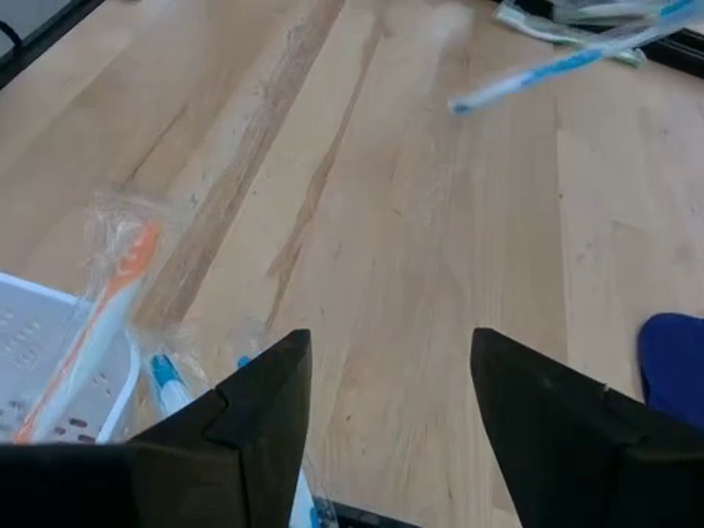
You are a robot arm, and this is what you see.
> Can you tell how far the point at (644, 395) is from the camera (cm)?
around 30.7 cm
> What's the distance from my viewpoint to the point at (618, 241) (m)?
around 0.383 m
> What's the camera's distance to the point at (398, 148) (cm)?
around 38.2 cm
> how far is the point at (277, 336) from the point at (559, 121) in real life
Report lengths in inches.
around 14.1 in
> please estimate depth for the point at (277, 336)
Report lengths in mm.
around 269 mm
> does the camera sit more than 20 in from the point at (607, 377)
no
